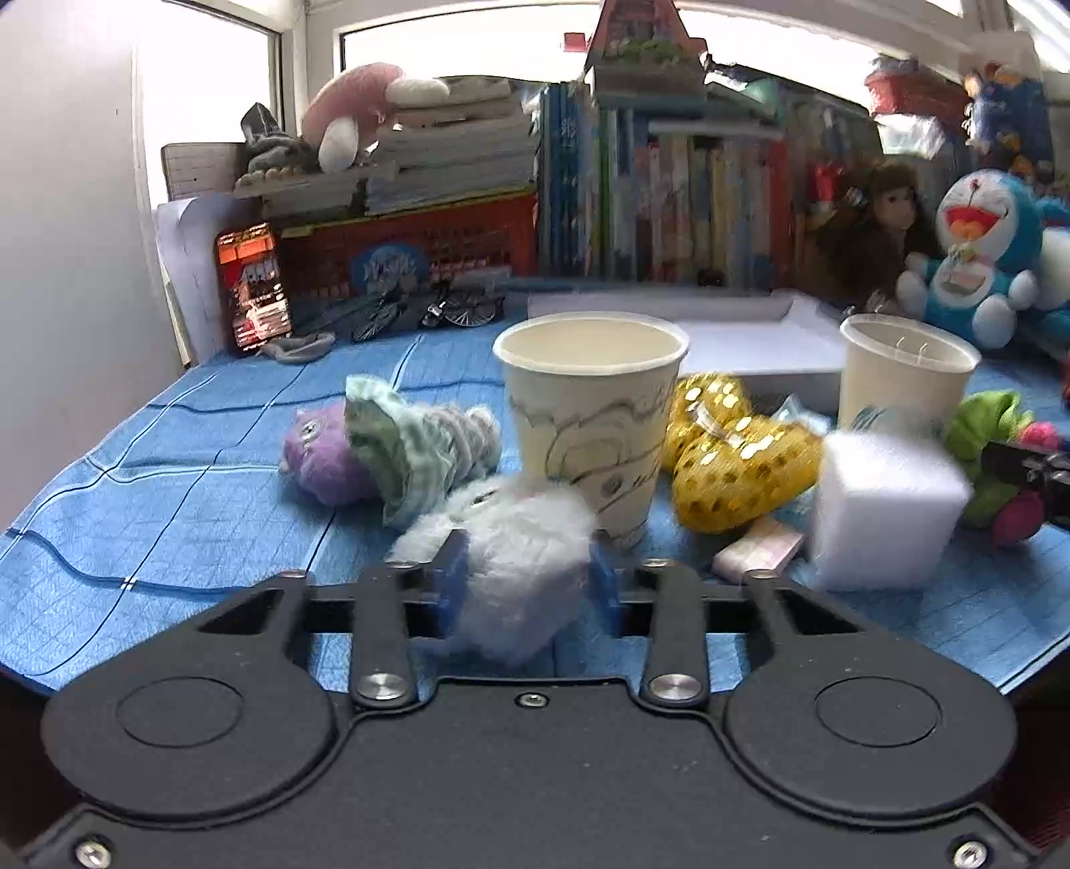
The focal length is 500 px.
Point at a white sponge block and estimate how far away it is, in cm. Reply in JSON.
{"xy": [882, 507], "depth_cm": 15.0}
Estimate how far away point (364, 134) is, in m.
0.514
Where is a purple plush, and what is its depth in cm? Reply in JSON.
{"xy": [321, 460], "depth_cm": 23.8}
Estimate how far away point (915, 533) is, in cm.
15.0
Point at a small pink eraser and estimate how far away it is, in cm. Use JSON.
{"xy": [756, 547], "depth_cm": 18.7}
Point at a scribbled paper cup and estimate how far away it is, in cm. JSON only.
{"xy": [592, 415], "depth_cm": 17.4}
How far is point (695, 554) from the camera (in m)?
0.204
